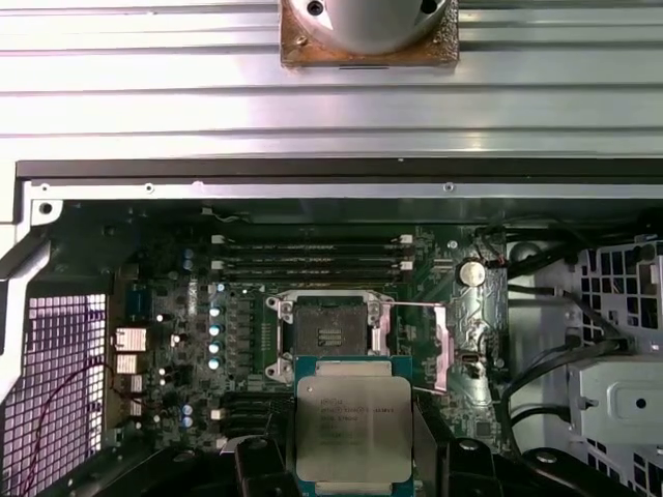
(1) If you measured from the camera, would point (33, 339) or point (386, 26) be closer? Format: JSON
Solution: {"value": "point (33, 339)"}
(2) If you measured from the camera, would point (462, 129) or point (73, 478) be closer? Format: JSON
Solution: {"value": "point (73, 478)"}
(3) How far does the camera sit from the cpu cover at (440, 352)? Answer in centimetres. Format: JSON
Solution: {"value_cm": 32.8}
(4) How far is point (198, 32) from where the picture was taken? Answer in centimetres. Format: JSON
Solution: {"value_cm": 36.9}
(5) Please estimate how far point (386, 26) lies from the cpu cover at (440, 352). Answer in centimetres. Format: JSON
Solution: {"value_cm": 26.6}
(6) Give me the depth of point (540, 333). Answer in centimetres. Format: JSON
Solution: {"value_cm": 34.1}
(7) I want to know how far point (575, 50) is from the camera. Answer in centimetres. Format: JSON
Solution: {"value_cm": 36.2}
